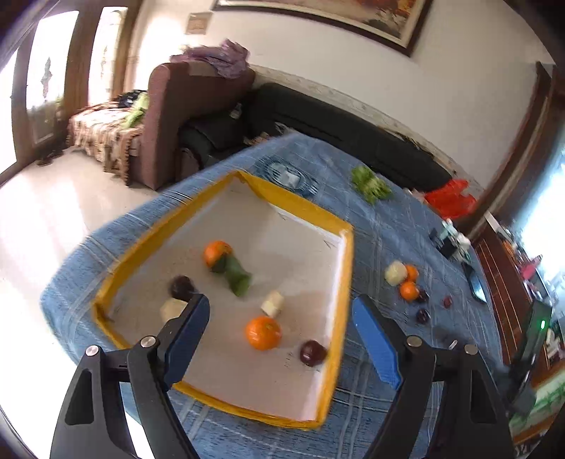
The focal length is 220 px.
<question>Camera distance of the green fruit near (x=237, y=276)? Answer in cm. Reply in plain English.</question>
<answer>It's roughly 23.5 centimetres from the lens.</answer>
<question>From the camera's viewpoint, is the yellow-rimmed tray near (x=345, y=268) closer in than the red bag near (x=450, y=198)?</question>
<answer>Yes</answer>
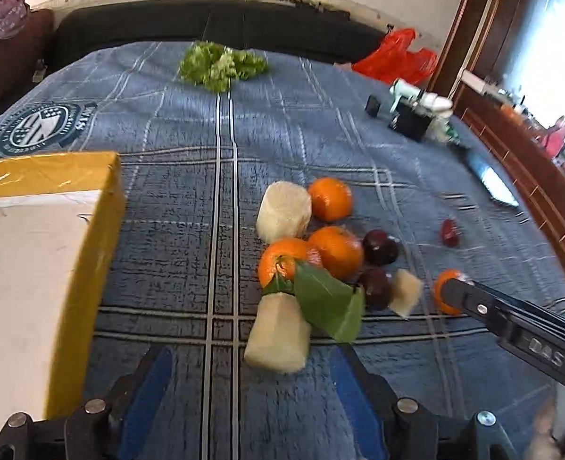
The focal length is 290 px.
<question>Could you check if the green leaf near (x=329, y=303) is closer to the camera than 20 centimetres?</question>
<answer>Yes</answer>
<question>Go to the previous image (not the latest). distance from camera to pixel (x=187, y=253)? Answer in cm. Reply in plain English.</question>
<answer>Looks like 24.9 centimetres.</answer>
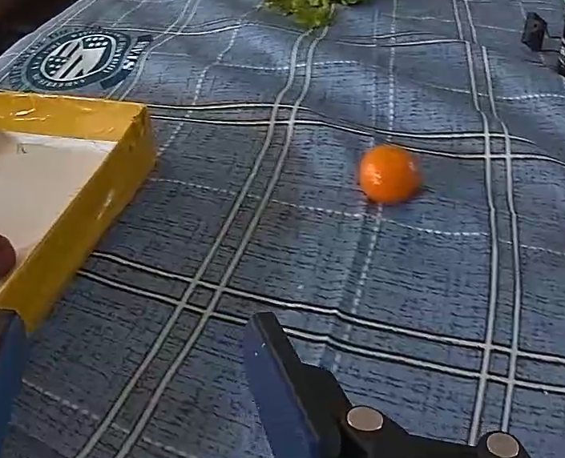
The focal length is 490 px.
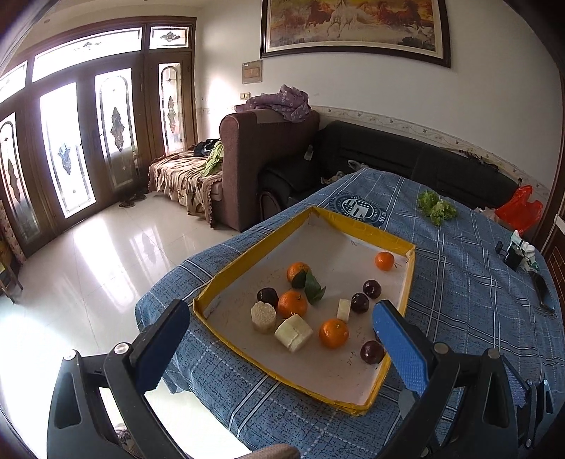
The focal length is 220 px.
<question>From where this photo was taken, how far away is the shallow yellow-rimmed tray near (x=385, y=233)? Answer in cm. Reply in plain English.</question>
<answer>Maybe 37.8 centimetres.</answer>
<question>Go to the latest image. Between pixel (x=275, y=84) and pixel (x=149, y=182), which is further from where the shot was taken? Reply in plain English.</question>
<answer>Pixel (x=149, y=182) is further away.</answer>
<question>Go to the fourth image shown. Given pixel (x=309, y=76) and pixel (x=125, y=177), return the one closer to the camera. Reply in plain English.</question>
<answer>It's pixel (x=309, y=76).</answer>
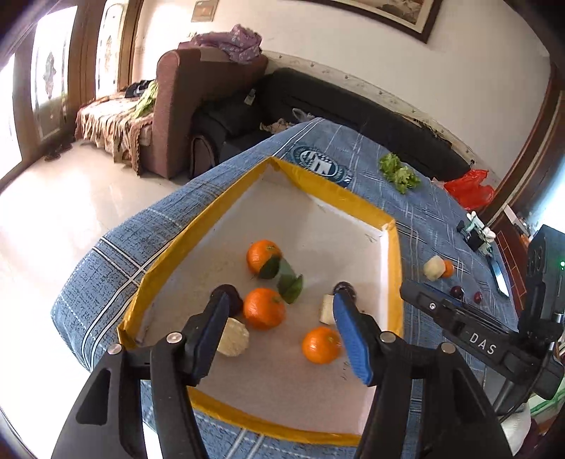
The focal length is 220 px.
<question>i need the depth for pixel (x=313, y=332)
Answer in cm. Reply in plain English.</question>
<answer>I'd say 17.6 centimetres.</answer>
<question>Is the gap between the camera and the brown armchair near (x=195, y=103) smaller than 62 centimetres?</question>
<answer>No</answer>
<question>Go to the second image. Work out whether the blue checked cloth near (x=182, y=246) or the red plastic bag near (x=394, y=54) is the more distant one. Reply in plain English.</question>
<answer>The red plastic bag sits farther back.</answer>
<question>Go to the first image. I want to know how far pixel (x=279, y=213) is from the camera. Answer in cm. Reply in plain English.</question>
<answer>37.8 centimetres, roughly.</answer>
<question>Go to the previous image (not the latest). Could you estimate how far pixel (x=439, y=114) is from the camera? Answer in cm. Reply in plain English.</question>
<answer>117.3 centimetres, roughly.</answer>
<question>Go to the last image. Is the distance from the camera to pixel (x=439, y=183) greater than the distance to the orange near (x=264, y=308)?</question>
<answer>Yes</answer>
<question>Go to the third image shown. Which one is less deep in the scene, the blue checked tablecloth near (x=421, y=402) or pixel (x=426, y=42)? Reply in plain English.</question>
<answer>The blue checked tablecloth near (x=421, y=402) is closer to the camera.</answer>
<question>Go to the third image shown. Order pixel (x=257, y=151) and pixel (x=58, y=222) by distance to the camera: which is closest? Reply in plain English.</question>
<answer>It's pixel (x=58, y=222).</answer>
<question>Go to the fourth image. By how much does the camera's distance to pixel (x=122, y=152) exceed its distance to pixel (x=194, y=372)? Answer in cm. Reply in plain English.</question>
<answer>By about 192.0 centimetres.</answer>
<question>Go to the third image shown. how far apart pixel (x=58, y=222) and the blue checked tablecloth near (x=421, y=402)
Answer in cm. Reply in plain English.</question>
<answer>Just about 19.3 centimetres.</answer>
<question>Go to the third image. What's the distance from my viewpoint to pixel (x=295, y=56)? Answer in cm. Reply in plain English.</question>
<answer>39.8 centimetres, roughly.</answer>
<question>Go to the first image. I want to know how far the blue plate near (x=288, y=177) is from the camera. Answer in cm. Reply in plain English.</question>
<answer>Roughly 48.6 centimetres.</answer>
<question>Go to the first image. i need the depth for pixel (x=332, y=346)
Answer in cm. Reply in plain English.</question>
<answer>It's 20.6 centimetres away.</answer>
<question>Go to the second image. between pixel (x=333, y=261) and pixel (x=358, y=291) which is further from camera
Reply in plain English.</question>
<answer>Farther: pixel (x=333, y=261)</answer>
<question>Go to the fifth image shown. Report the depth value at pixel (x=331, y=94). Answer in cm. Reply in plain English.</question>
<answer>The camera is 130.3 centimetres from pixel (x=331, y=94).</answer>
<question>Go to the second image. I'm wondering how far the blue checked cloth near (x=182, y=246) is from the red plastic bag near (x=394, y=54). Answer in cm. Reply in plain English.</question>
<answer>I'd say 117.4 centimetres.</answer>
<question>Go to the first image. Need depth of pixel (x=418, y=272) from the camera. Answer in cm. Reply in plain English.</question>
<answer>It's 40.0 centimetres away.</answer>
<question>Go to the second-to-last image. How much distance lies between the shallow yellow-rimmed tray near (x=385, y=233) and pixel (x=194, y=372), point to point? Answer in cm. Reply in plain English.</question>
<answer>Looks like 38.2 centimetres.</answer>
